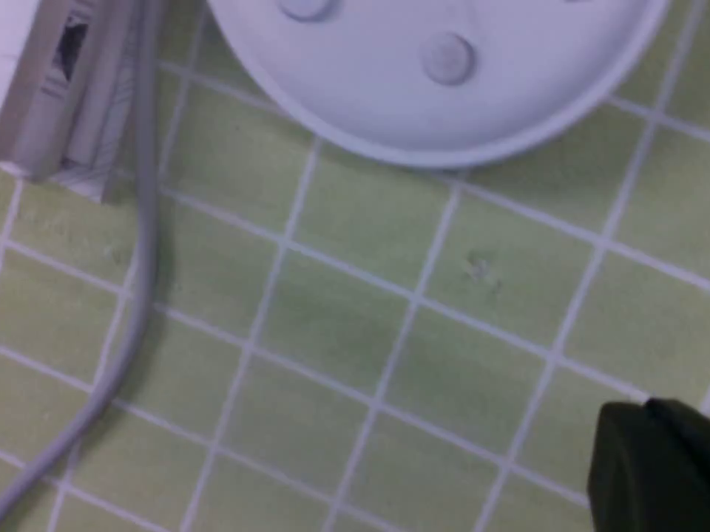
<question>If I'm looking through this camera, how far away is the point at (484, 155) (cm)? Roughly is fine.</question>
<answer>18cm</answer>
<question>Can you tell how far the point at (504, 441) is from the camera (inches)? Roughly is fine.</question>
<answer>9in</answer>
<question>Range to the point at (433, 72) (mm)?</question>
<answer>177mm</answer>
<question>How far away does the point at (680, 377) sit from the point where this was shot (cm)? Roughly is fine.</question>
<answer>21cm</answer>
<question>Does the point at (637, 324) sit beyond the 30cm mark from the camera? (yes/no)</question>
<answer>No</answer>
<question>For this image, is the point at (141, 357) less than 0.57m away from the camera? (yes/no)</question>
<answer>Yes</answer>
